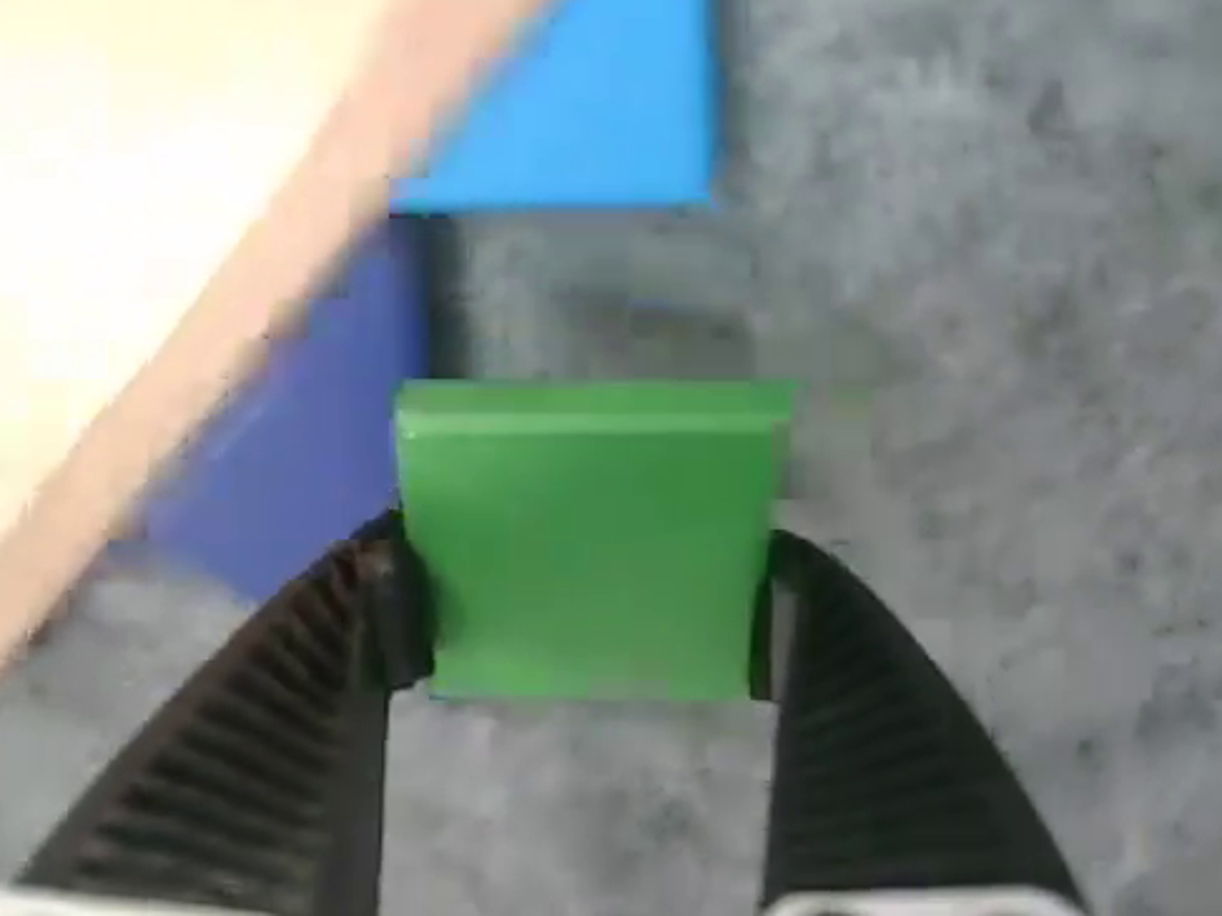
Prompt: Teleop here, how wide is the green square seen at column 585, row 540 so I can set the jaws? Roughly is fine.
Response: roughly 36 mm

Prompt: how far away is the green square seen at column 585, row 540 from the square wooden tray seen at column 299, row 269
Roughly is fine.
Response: roughly 39 mm

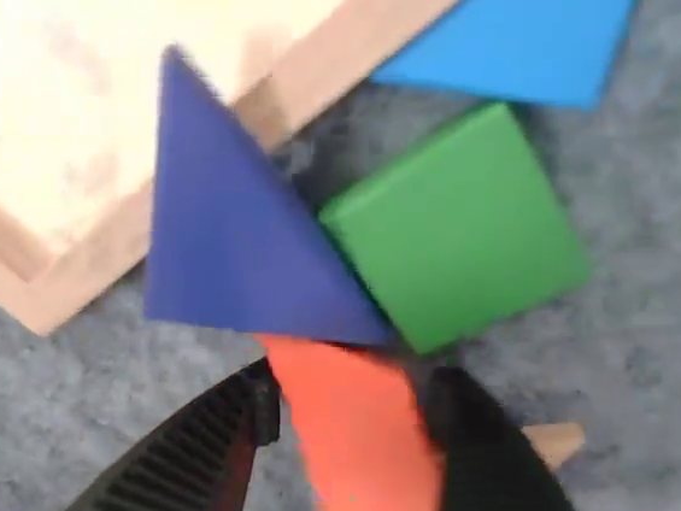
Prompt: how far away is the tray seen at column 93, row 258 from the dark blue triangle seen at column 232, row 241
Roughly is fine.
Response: roughly 39 mm

